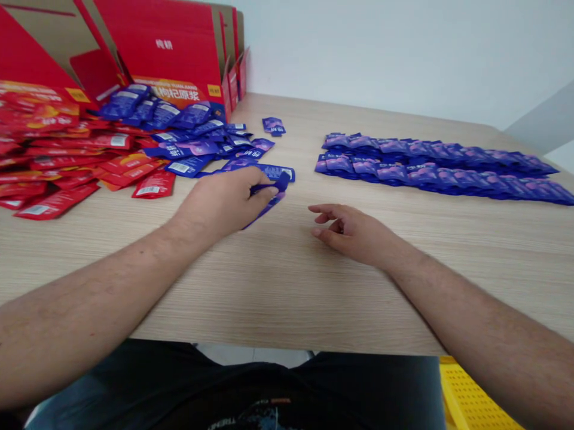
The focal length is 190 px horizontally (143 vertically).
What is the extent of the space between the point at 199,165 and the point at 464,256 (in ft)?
1.774

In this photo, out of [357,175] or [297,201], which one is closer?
[297,201]

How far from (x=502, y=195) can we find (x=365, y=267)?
445mm

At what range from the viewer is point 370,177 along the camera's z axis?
1.452 ft

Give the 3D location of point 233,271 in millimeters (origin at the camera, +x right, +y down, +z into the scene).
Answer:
(-77, 106, 258)

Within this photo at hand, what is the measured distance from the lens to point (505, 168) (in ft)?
1.707

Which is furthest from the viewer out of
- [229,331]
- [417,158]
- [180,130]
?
[417,158]

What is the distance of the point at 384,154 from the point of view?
521mm

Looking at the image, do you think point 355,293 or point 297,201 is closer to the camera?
point 355,293

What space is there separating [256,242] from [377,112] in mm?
846

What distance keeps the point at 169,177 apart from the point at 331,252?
359mm

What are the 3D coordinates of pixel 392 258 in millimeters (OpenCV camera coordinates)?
(123, 69, 226)

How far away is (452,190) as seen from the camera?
441 mm

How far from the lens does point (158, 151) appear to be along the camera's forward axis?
36.3 cm

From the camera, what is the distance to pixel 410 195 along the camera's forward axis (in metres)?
0.436

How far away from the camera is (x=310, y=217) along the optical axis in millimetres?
342

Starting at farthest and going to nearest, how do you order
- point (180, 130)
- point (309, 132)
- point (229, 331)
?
1. point (309, 132)
2. point (180, 130)
3. point (229, 331)

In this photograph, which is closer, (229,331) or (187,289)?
(229,331)

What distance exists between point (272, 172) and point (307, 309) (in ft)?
1.088

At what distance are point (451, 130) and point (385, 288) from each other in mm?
948

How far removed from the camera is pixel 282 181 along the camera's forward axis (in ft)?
0.811

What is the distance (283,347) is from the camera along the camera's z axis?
205mm

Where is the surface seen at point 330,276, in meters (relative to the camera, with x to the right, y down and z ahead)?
(0.063, 0.119, 0.275)
